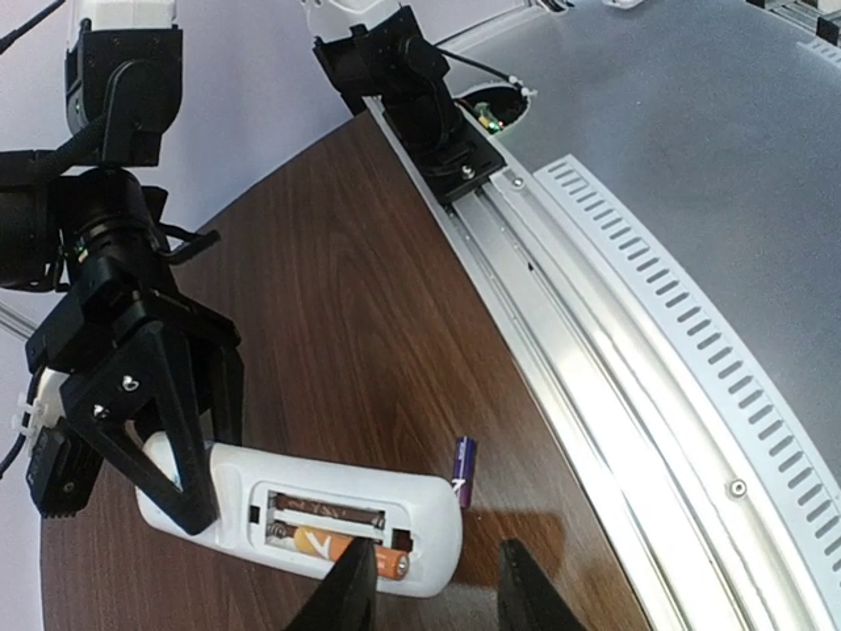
(1) Which side of the orange battery located at (x=322, y=544), left or right, should a spoon go if it must sit between the orange battery located at (x=322, y=544) and the purple-blue battery located at (x=465, y=446) in the picture?
Solution: right
(2) If this photo were flipped top-to-bottom, would the orange battery located at (x=322, y=544) be to the left or right of the purple-blue battery located at (x=465, y=446)?
Solution: left
